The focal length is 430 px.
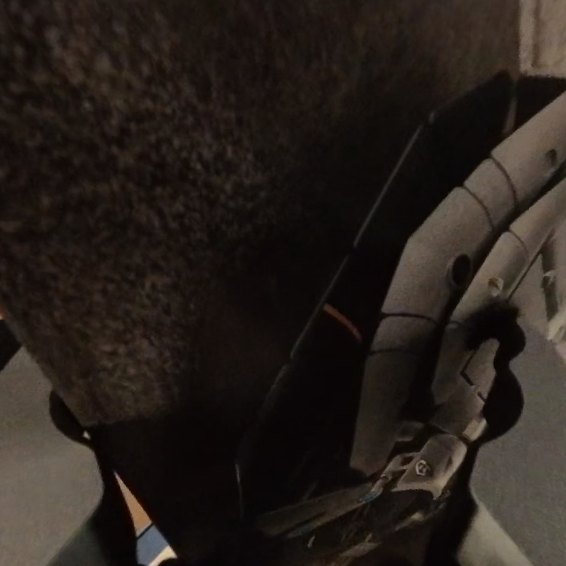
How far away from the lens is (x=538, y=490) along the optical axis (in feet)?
0.217

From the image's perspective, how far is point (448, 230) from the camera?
105mm

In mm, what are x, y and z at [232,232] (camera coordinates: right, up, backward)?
(-8, 8, -77)

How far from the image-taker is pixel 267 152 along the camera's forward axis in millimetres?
74

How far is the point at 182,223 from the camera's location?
72 millimetres

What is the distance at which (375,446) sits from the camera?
0.137 meters

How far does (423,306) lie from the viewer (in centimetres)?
11.2

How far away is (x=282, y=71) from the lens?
0.219 feet

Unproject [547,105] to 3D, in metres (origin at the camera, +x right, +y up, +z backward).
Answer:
(0.067, 0.043, -0.112)

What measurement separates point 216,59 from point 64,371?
54 mm

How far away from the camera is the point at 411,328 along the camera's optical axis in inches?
4.50

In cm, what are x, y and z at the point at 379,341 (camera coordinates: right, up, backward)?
(2.6, -1.6, -11.1)

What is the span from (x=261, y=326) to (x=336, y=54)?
50 mm

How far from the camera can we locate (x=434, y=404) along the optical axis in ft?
0.458
